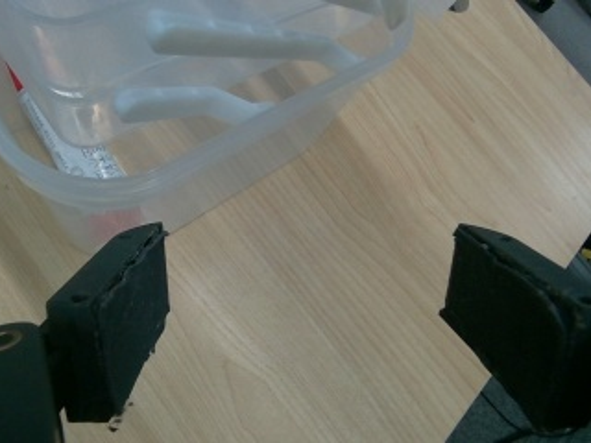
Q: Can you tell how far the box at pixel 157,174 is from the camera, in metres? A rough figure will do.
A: 0.12 metres
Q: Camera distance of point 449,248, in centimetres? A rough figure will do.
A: 29 centimetres
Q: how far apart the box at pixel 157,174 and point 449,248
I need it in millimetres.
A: 230 millimetres
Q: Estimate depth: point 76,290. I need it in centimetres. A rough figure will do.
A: 7 centimetres
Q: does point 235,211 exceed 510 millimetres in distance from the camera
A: Nope
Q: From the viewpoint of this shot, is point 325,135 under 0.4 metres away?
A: Yep
